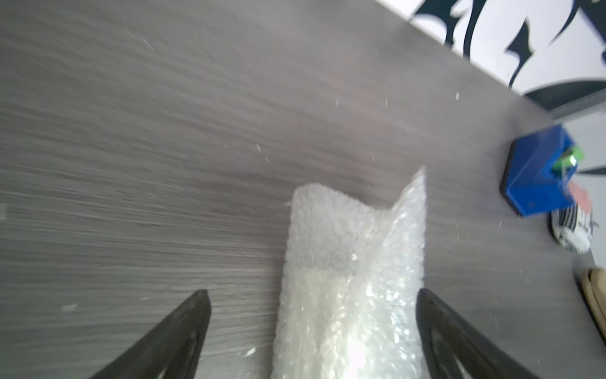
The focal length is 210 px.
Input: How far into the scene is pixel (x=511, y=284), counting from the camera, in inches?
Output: roughly 12 inches
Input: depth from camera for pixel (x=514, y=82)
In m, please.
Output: roughly 0.51 metres
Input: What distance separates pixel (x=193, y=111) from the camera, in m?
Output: roughly 0.18 metres
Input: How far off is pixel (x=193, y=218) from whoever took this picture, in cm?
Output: roughly 16 centimetres
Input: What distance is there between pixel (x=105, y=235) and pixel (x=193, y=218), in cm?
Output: roughly 5 centimetres
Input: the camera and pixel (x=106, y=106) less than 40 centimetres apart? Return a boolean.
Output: true
